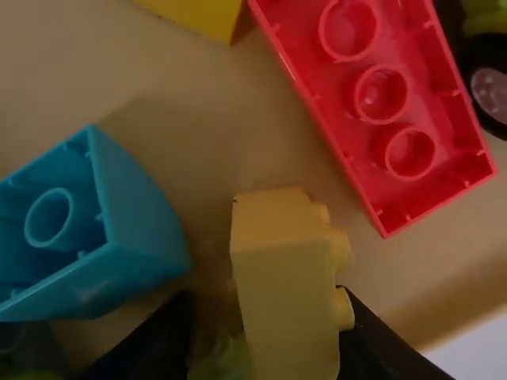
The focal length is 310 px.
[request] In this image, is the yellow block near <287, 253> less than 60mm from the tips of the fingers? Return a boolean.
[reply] true
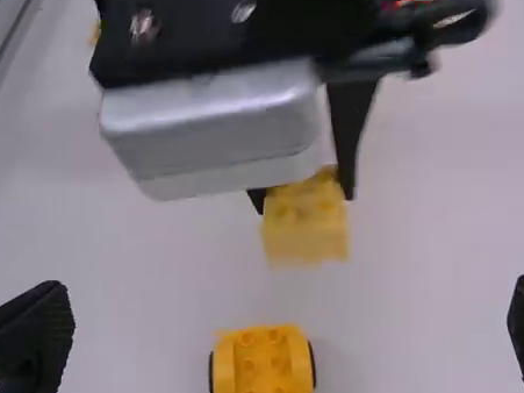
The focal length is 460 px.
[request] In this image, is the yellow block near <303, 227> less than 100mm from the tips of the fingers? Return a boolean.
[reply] true
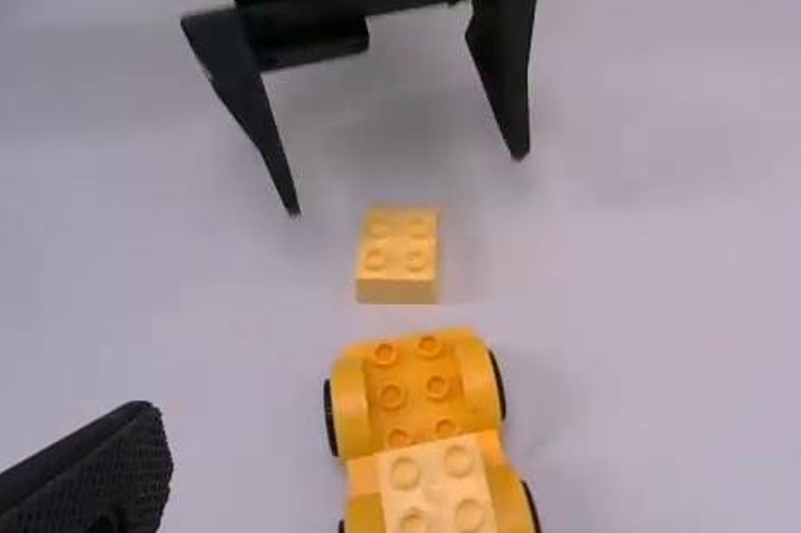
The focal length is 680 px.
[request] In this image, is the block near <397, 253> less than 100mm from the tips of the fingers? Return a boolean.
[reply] false
